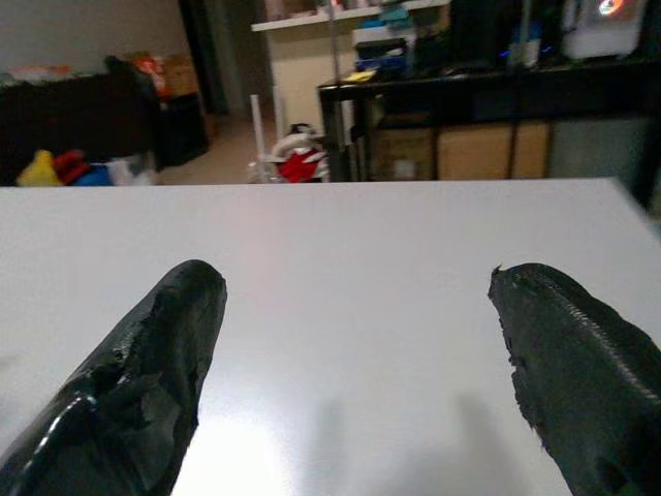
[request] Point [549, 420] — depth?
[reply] About 8.0 centimeters.
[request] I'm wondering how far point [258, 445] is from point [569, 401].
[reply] 19.5 centimeters
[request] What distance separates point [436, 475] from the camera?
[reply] Looks like 20.3 centimeters.
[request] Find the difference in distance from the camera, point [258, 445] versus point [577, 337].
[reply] Point [258, 445] is farther by 16.0 centimeters.
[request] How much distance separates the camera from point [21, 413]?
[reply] Somewhere near 26.6 centimeters.
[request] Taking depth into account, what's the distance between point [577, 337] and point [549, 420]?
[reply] Looks like 2.1 centimeters.
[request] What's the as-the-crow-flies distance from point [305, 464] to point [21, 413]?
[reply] ~18.9 centimeters
